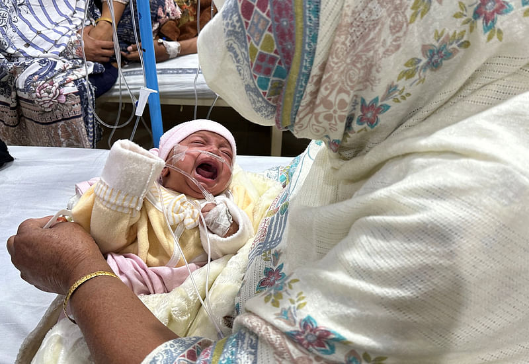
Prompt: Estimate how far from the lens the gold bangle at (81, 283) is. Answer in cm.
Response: approx. 62.1 cm

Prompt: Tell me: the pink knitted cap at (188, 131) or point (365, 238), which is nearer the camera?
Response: point (365, 238)

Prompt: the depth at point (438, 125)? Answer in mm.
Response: approx. 492 mm

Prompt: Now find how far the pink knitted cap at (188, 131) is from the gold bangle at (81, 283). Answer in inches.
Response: approx. 12.3 in

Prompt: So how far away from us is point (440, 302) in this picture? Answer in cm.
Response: approx. 47.0 cm

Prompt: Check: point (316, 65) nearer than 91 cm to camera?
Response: yes

